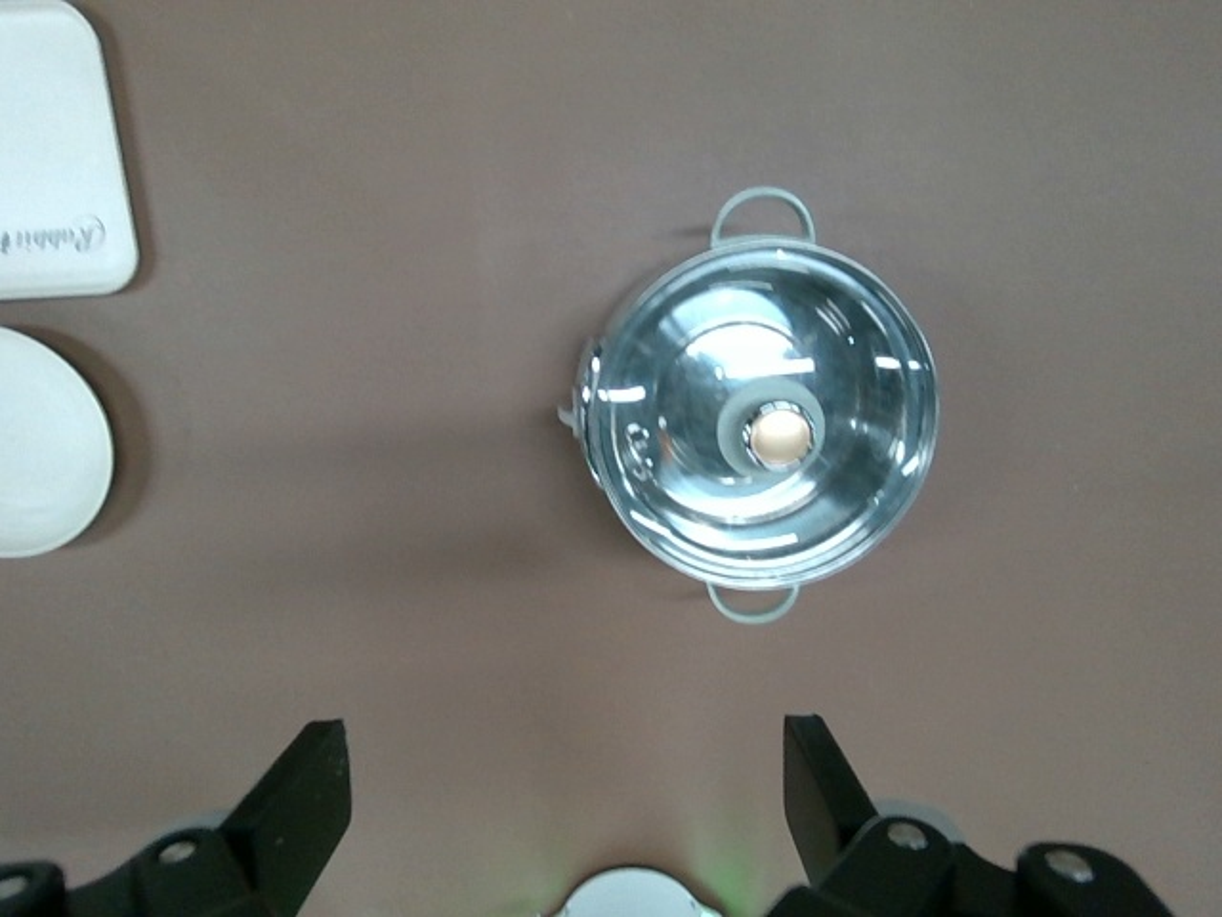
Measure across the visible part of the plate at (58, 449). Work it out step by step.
Actual size ~ 16.8 cm
Opposite edges: (57, 356), (57, 547)
Size in the image = 547 - 356 = 191 px
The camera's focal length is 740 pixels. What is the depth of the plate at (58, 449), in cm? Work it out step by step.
Distance = focal length * actual size / size in the image = 740 * 16.8 / 191 = 65.1 cm
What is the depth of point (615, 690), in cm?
69.4
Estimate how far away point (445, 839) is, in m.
0.726
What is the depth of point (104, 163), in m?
0.593
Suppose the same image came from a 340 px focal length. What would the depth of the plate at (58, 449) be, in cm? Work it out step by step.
Distance = focal length * actual size / size in the image = 340 * 16.8 / 191 = 29.9 cm
